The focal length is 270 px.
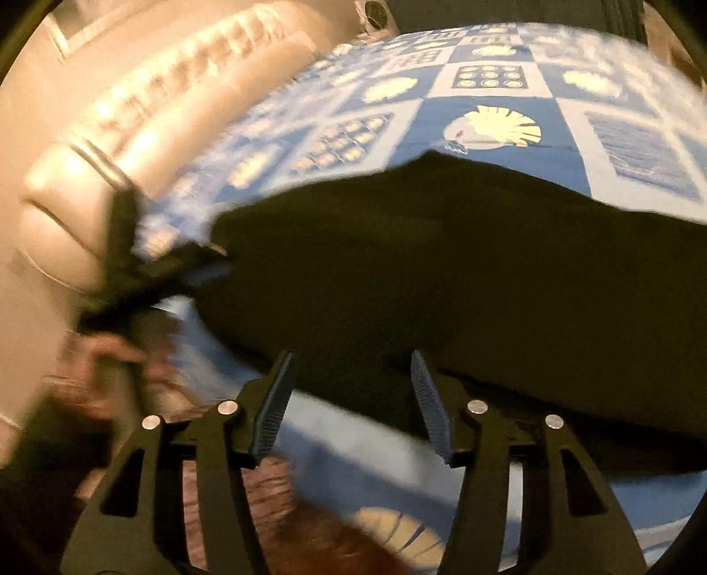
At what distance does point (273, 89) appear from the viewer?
104.5cm

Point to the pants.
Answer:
(441, 264)

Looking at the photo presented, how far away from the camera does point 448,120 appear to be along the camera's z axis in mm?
308

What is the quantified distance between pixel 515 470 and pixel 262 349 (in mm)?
202

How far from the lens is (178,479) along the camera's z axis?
52mm

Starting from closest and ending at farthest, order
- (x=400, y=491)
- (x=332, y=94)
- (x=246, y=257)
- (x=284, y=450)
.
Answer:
(x=400, y=491)
(x=284, y=450)
(x=246, y=257)
(x=332, y=94)

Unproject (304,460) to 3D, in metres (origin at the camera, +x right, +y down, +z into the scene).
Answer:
(-0.034, 0.122, 0.159)

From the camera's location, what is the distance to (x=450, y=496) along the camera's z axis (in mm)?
111

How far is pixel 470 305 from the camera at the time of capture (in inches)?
5.97

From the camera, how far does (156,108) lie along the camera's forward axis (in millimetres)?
697

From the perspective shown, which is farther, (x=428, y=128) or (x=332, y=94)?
(x=332, y=94)

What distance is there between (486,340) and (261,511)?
0.20 m

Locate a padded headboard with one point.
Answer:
(132,132)

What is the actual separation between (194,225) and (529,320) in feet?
1.86

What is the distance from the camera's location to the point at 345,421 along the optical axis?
0.532 ft

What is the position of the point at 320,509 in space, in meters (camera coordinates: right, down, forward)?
(-0.023, 0.152, 0.138)

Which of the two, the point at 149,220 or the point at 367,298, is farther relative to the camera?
the point at 149,220

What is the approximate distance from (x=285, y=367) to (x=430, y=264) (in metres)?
0.12

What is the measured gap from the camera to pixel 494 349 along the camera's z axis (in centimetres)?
13.4
